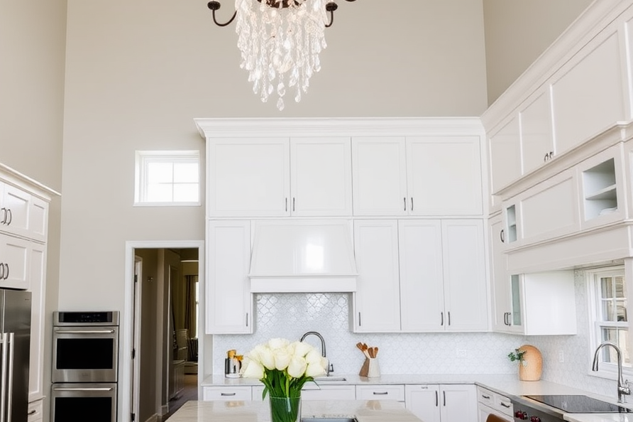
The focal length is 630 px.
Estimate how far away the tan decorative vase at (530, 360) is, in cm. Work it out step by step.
Opposite edges: (532, 345), (529, 381)
Physical size ≈ 29.7 cm
Size in the image = sqrt((532 - 529)^2 + (381 - 345)^2) = 36 px
Distance from the camera = focal length * physical size / size in the image = 630 * 29.7 / 36 = 519.8 cm
